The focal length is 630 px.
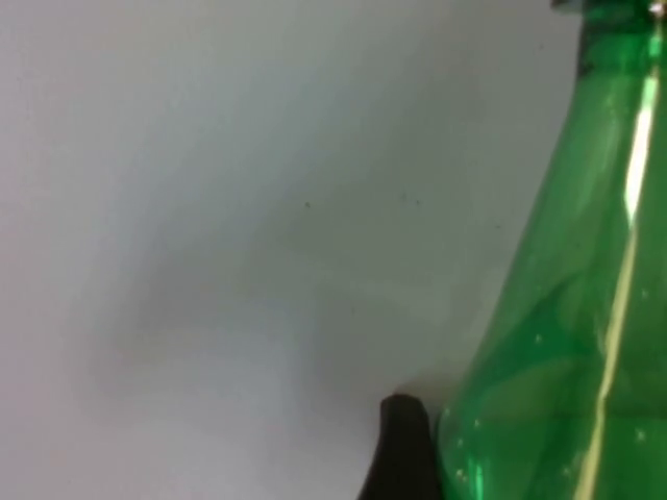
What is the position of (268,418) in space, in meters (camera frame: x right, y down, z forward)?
(-0.012, 0.029, 0.124)

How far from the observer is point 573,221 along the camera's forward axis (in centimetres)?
11.6

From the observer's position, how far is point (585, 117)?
111 millimetres

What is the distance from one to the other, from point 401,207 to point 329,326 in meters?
0.026

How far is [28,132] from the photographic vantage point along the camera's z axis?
4.29 inches

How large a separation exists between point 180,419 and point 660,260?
95mm

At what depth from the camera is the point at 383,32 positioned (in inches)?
4.14

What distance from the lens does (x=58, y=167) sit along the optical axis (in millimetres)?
111

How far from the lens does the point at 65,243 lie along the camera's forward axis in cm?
11.4

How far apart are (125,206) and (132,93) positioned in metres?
0.019

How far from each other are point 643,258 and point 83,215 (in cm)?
10.1

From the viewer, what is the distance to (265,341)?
4.71 inches

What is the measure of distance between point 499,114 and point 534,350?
0.147ft

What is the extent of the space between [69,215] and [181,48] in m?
0.035

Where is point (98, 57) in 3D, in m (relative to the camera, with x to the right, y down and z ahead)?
(-0.039, -0.035, 0.106)

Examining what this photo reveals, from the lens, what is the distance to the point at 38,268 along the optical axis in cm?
11.5

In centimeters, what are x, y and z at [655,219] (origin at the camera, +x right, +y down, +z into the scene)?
(5.8, -0.9, 11.6)

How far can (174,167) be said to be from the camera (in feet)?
0.363
